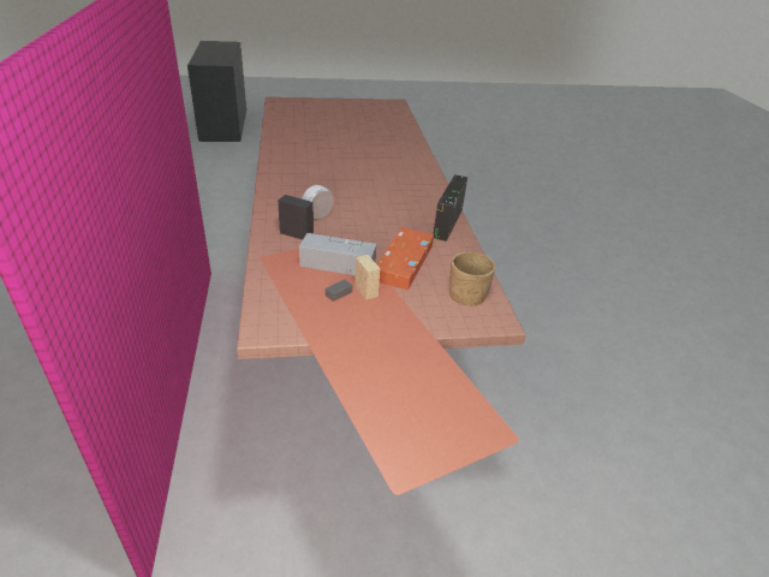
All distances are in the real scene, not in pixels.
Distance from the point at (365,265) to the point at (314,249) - 142 millimeters
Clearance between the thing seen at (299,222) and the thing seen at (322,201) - 37 millimeters
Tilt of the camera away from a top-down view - 53°
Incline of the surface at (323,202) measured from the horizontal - 90°
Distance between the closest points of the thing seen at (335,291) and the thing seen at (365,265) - 15 millimeters
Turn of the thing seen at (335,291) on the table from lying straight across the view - 43°
